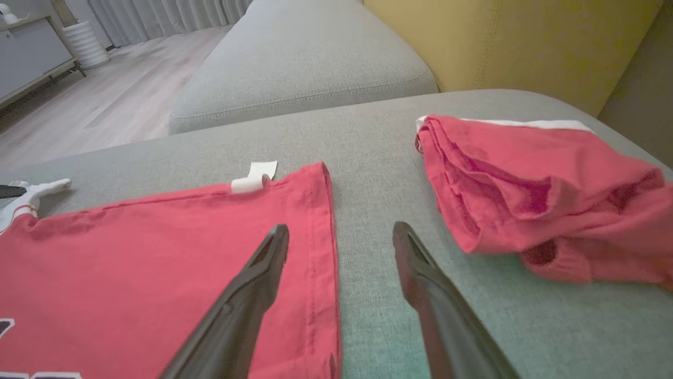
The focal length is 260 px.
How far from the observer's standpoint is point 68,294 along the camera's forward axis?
16.7 centimetres

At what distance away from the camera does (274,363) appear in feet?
0.426

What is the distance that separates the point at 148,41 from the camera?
2931mm

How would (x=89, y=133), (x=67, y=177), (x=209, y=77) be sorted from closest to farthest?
(x=67, y=177)
(x=209, y=77)
(x=89, y=133)

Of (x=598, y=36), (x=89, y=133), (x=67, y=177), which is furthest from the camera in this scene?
(x=89, y=133)

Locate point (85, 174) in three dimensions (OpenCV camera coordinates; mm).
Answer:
(-286, -41, 284)

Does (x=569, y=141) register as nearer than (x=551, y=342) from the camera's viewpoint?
No

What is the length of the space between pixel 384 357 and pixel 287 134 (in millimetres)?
243

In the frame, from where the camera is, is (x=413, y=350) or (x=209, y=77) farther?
(x=209, y=77)

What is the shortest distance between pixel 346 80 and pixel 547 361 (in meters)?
0.480

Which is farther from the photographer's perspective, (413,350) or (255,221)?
(255,221)

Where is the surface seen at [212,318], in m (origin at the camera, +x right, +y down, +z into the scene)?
(-0.032, 0.028, 0.066)

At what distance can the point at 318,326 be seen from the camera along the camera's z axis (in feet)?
0.455

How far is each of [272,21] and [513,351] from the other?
1.006m

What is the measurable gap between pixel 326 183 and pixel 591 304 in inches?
7.07

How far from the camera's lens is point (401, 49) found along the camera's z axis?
1.801 feet

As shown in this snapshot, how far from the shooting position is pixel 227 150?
0.919 ft

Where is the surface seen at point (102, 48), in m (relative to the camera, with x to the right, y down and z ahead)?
(-2.344, -1.618, 2.455)

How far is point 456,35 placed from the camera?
449 mm

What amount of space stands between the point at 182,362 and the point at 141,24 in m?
4.217

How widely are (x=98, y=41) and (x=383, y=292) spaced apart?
3700mm

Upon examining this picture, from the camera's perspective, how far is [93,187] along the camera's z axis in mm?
260

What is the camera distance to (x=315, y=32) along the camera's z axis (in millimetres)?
650
